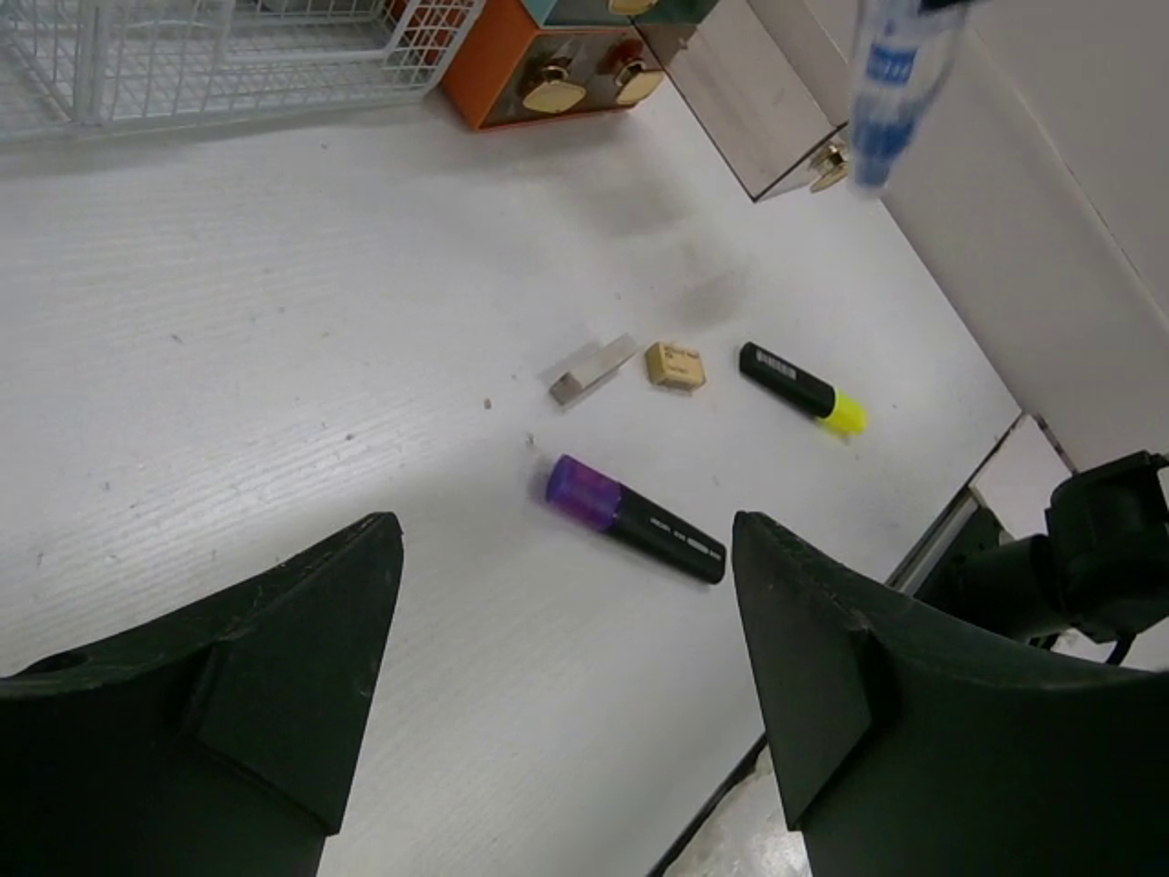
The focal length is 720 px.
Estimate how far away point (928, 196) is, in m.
0.709
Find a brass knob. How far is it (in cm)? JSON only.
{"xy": [554, 95], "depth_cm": 41.4}
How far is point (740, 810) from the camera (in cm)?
32.3
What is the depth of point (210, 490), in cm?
25.6
